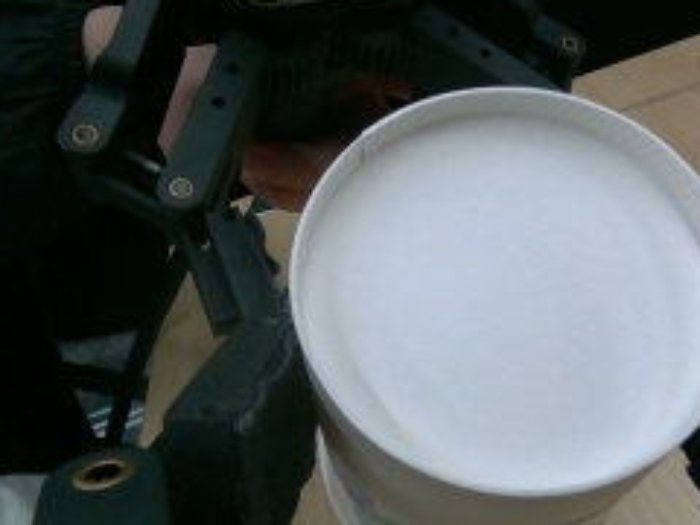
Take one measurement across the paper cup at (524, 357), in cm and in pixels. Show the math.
True size ≈ 5.4 cm
Edges: (326, 172), (646, 470)
Apparent size = √((646 − 326)² + (470 − 172)²) = 437 px
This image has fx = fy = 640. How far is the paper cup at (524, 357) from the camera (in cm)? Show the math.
Depth = focal length × true size ÷ apparent size = 640 × 5.4 ÷ 437 = 7.9 cm
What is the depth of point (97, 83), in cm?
14.1
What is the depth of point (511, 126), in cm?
9.1
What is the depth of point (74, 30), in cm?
23.7
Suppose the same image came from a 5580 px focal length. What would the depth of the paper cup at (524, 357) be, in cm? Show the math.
Depth = focal length × true size ÷ apparent size = 5580 × 5.4 ÷ 437 = 69.0 cm
